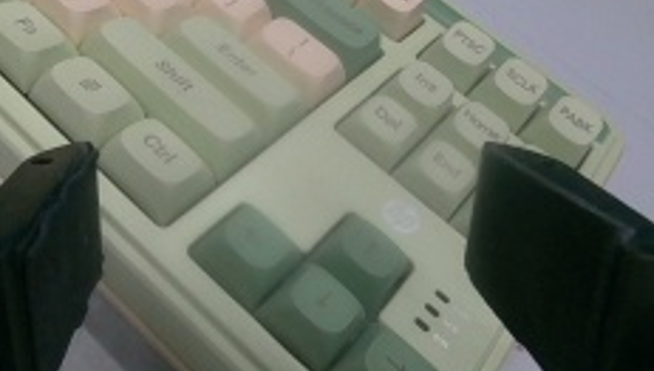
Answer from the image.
Estimate the camera's range to the spot at pixel [103, 69]. Answer in millimeters.

146 mm

Estimate the camera's range to the spot at pixel [4, 66]. Answer in millimeters.

137 mm

Estimate the camera's range to the spot at pixel [386, 327]. Answer in millimeters.

134 mm

Estimate the camera's range to the spot at pixel [21, 199]. Answer in millimeters.

73 mm

